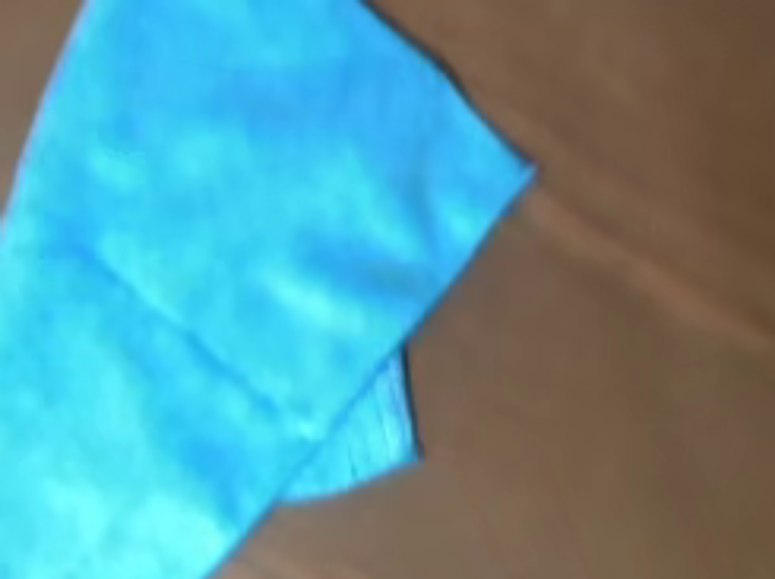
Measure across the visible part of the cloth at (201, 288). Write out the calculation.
Actual size ≈ 17.4 cm
Endpoints: (7, 205), (400, 373)
Apparent size = sqrt((400 - 7)^2 + (373 - 205)^2) = 427 px
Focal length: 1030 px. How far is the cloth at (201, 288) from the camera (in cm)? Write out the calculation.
Distance = focal length * actual size / apparent size = 1030 * 17.4 / 427 = 42.0 cm
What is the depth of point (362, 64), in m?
0.442
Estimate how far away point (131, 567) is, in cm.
40.3
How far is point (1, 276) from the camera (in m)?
0.411
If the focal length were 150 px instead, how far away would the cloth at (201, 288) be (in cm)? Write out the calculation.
Distance = focal length * actual size / apparent size = 150 * 17.4 / 427 = 6.1 cm
